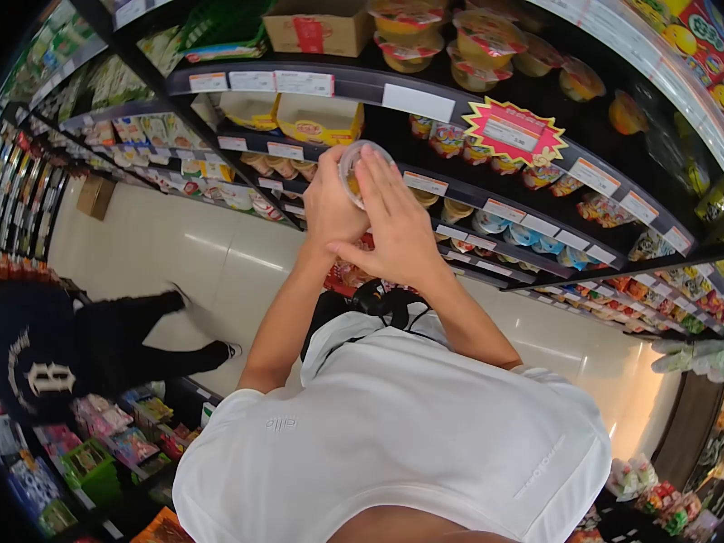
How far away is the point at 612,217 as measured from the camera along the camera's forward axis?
1.462ft

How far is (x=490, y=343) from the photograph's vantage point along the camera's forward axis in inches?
14.38

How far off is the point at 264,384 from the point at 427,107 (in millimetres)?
437

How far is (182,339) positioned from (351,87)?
1427 millimetres

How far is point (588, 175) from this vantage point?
0.973ft

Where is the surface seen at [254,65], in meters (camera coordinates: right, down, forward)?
(-0.172, -0.317, 0.318)

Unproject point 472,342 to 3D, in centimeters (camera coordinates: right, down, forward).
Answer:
(15.4, 10.1, 36.2)

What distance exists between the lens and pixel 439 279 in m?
0.334

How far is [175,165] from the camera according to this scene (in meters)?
1.004

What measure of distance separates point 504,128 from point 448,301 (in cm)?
25.0

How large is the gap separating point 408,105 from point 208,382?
5.256 ft

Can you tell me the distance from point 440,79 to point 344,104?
35.5 cm

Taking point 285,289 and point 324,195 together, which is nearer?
point 324,195

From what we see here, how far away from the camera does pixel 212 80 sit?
34.4cm

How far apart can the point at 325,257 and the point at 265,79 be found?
11.79 inches

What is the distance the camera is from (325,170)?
292 mm

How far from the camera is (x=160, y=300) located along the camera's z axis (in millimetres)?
1136

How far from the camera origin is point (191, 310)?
4.413ft

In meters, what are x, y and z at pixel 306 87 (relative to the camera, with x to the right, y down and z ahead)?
(-0.086, -0.270, 0.339)
